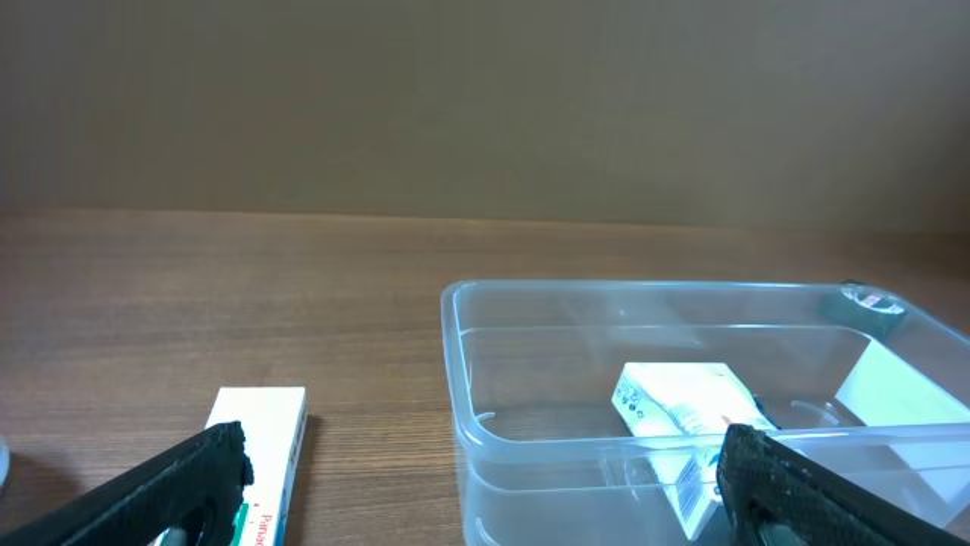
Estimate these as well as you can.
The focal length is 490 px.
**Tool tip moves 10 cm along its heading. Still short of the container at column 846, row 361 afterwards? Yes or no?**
Yes.

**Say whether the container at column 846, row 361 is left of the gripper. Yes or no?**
No.

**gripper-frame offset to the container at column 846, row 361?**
Right: 26.5 cm, down: 14.4 cm and forward: 22.4 cm.

